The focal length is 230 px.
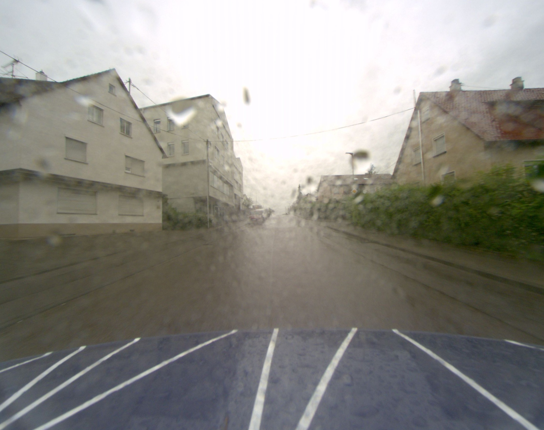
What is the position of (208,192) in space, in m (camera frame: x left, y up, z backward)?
(6.11, 2.12, -22.26)

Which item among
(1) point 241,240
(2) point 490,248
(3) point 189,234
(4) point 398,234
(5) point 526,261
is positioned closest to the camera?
(5) point 526,261

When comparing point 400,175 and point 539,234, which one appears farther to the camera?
point 400,175

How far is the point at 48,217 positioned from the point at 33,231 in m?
0.96

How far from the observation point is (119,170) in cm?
1703

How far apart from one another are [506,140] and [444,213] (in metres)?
7.36

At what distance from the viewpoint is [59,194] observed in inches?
530

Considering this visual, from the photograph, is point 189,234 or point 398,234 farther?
point 189,234

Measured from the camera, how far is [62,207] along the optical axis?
13.6 meters

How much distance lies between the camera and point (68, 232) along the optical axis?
1379cm

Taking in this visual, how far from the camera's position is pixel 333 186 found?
47.2m

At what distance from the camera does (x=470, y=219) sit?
7.20 metres

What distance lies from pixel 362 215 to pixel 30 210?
769 inches

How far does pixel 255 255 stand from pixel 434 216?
7132 mm

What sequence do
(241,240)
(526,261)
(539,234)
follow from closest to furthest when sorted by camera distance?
(539,234) → (526,261) → (241,240)

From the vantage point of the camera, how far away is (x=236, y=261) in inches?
316

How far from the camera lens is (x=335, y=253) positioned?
8875 mm

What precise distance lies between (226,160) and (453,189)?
107ft

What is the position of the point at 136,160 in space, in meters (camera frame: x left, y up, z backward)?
(10.90, 4.36, -18.84)

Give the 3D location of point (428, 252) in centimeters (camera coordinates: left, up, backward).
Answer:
(-653, -154, -957)

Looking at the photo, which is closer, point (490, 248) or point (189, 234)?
point (490, 248)

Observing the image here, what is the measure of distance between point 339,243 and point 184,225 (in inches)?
605

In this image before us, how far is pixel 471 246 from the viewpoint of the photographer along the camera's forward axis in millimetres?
7416
